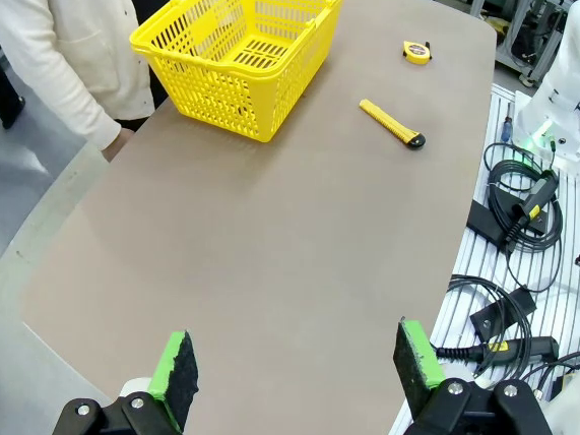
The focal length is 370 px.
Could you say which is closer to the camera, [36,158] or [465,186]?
[465,186]

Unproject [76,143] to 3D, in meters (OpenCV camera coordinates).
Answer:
(-1.186, -0.415, 1.785)

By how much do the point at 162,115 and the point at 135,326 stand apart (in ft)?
1.288

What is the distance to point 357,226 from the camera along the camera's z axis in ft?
1.794

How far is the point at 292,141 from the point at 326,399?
0.412 metres

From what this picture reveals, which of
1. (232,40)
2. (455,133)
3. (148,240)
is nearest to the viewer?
(148,240)

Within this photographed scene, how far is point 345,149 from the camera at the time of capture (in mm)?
614

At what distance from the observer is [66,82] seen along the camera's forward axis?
0.555m

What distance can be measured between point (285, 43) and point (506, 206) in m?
0.601

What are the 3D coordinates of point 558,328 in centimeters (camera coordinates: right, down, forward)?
(56.2, 22.9, 59.8)

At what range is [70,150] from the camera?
69.54 inches

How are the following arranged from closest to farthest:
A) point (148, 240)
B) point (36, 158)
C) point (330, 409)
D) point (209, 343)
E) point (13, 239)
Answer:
point (330, 409) < point (209, 343) < point (148, 240) < point (13, 239) < point (36, 158)

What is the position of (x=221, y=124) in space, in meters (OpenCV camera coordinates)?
(-0.116, -0.160, 0.611)

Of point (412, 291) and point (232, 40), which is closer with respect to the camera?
point (412, 291)

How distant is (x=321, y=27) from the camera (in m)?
0.554

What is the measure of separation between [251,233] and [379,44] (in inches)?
21.24

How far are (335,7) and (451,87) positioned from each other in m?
0.306

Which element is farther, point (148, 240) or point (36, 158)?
point (36, 158)

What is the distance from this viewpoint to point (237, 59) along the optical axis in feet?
2.359

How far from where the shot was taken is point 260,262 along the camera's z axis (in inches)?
20.46

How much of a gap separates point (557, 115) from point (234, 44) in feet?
2.614

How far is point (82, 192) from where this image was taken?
1.603m

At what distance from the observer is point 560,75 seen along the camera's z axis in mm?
652
